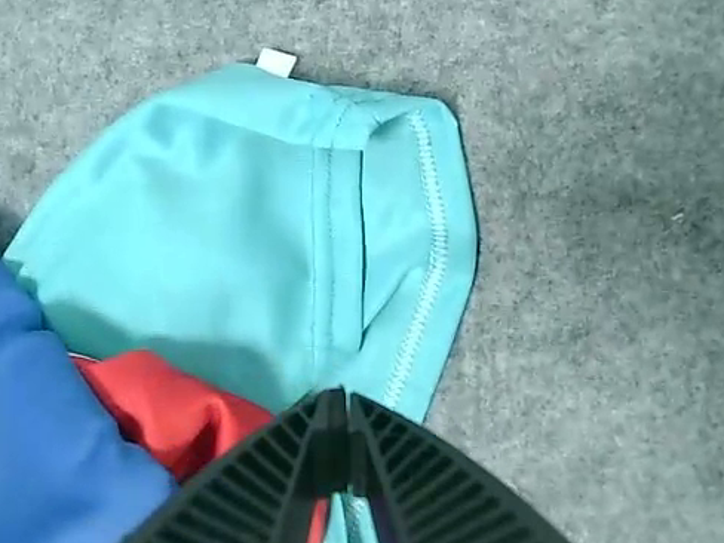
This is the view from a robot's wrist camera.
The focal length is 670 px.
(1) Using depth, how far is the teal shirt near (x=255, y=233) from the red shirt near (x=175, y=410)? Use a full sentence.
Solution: The red shirt near (x=175, y=410) lies at a distance from the teal shirt near (x=255, y=233) of about 0.060m.
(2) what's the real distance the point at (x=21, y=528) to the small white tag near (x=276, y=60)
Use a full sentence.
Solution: A straight line from the point at (x=21, y=528) to the small white tag near (x=276, y=60) would be 0.156m long.
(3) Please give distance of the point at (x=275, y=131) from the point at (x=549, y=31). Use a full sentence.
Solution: distance from the point at (x=275, y=131) to the point at (x=549, y=31) is roughly 0.090m
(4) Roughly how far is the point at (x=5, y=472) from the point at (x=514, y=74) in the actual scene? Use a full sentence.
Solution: The segment joining the point at (x=5, y=472) and the point at (x=514, y=74) has a length of 0.189m.
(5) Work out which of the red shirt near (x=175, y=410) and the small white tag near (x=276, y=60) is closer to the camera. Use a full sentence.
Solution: Of the red shirt near (x=175, y=410) and the small white tag near (x=276, y=60), the lower depth value goes to the red shirt.
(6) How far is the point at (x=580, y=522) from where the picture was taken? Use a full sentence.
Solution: The point at (x=580, y=522) has a depth from the camera of 0.218m.
